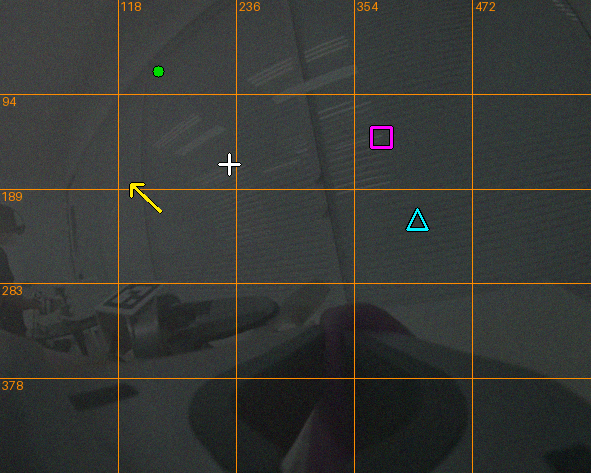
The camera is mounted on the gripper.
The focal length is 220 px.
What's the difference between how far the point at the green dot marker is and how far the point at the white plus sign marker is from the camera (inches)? approximately 9.7 inches
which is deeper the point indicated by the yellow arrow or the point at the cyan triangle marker the point indicated by the yellow arrow
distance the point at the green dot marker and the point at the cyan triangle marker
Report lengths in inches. approximately 66.4 inches
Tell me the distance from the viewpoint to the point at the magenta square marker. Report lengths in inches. approximately 22.0 inches
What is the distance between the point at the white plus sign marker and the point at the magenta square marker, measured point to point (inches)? approximately 23.0 inches
